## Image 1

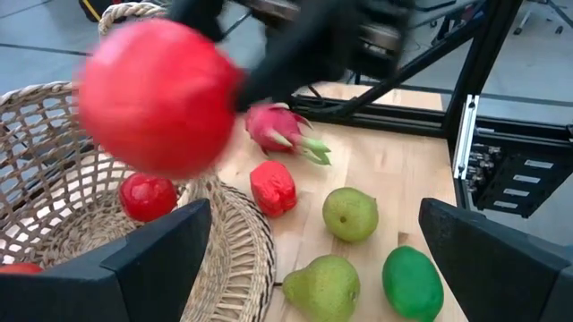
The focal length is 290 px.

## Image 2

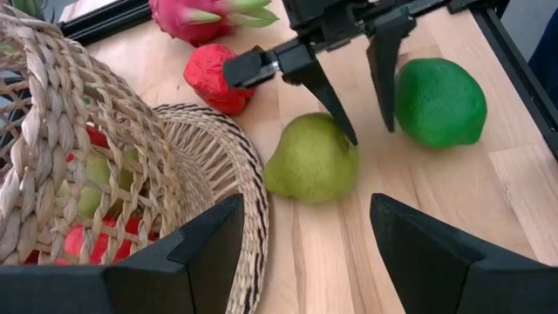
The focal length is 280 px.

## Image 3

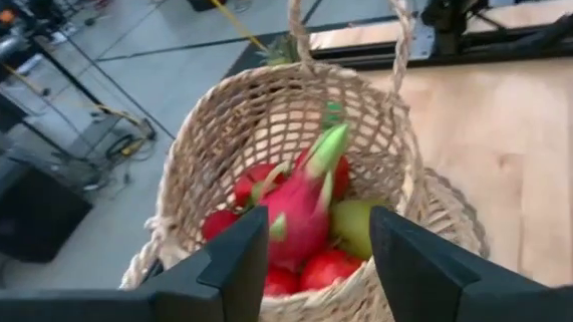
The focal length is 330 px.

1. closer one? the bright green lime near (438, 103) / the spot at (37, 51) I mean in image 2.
The spot at (37, 51).
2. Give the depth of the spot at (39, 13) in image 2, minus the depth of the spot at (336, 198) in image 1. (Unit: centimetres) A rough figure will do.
9 cm.
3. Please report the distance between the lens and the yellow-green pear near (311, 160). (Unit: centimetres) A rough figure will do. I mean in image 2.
23 cm.
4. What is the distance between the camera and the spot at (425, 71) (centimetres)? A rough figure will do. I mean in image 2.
23 cm.
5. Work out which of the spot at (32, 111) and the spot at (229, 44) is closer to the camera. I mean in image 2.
The spot at (32, 111).
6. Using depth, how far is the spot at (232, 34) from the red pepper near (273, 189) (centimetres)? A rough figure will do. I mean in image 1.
315 cm.
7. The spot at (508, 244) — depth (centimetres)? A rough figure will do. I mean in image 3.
37 cm.
